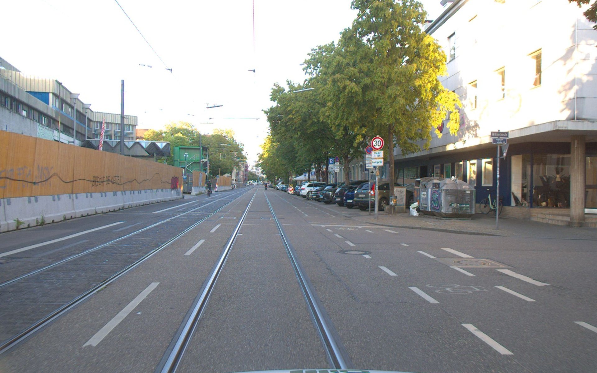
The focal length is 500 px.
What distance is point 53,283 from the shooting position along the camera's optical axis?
299 inches

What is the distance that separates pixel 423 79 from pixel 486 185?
679cm

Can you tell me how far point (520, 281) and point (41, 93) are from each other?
267ft

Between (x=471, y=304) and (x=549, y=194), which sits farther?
(x=549, y=194)

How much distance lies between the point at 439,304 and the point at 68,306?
469 centimetres

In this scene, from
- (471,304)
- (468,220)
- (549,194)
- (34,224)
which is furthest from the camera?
(549,194)

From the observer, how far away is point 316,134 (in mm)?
42529

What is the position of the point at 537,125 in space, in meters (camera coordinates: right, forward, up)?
(8.20, 17.59, 1.93)

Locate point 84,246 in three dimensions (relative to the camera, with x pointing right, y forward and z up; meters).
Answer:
(-5.19, 11.89, -1.43)

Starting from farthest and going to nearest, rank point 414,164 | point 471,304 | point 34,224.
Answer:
point 414,164, point 34,224, point 471,304

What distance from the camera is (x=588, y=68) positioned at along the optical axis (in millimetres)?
17849

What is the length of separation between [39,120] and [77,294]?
7114 centimetres

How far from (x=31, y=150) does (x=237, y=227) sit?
7.60 m

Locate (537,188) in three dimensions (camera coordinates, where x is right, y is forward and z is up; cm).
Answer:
(1039, 2230, -22)

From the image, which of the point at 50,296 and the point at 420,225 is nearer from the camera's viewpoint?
the point at 50,296

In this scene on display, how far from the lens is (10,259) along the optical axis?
1008cm

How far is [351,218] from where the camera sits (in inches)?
958

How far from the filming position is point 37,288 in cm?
720

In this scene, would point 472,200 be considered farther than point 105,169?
No

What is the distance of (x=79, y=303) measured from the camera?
21.3ft

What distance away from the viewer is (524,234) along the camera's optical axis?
16351 mm

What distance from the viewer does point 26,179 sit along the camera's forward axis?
56.4 ft

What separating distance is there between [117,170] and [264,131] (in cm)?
4205
